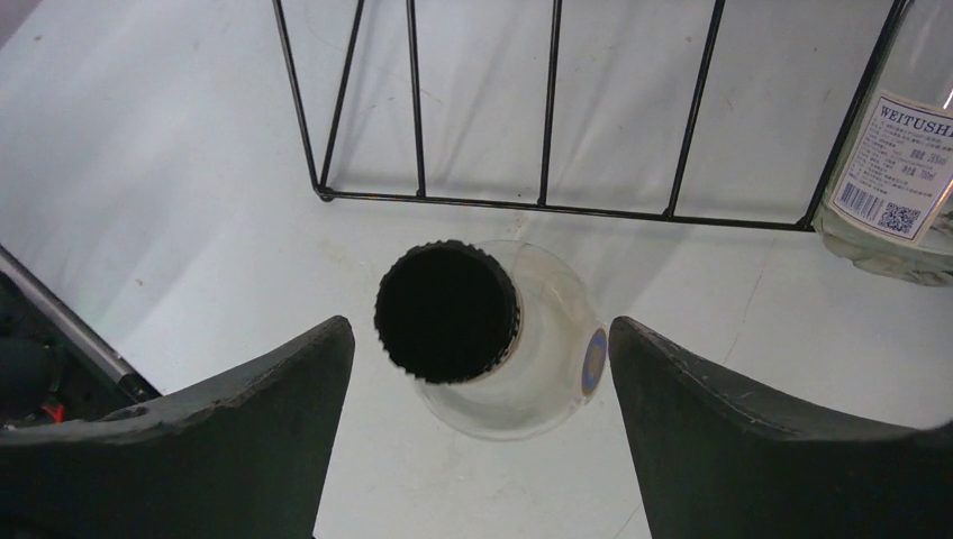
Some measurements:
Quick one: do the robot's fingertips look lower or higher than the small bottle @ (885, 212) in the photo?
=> lower
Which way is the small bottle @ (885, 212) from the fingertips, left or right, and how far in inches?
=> 8.3 in right
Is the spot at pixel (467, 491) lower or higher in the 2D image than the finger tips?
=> lower
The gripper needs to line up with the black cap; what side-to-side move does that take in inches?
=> 0.2 in left
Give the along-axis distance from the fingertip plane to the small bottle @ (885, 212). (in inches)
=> 4.0 in
